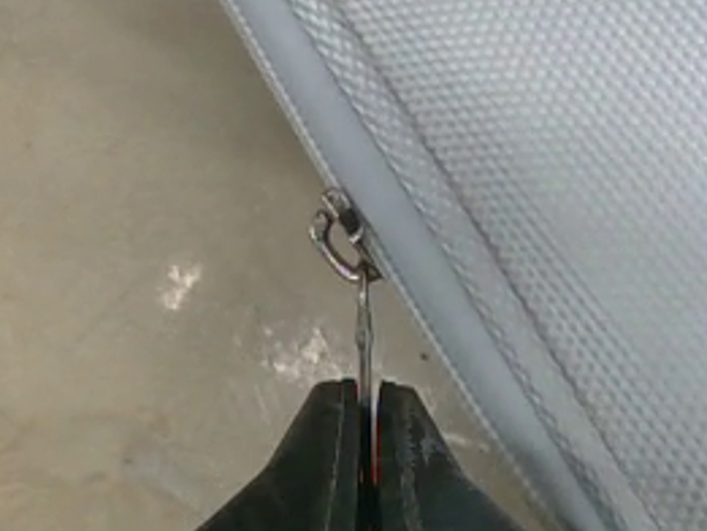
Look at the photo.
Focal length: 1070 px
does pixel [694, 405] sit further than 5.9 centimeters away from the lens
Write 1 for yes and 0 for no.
1

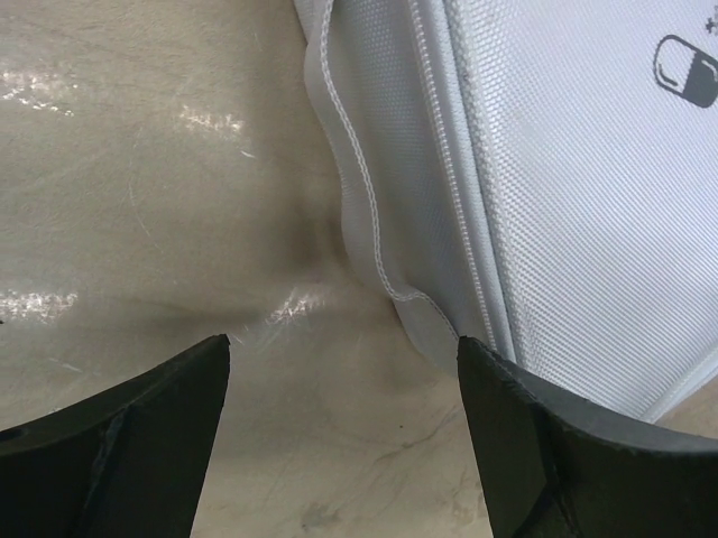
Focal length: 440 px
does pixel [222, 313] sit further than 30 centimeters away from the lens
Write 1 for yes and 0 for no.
0

